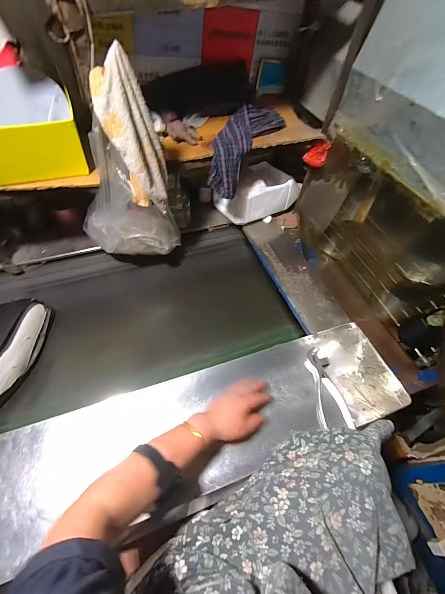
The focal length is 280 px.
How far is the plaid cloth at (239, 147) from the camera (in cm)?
75.2
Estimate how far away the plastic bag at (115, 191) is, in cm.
67.0
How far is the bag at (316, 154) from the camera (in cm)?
79.6
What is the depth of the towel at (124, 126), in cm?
54.2
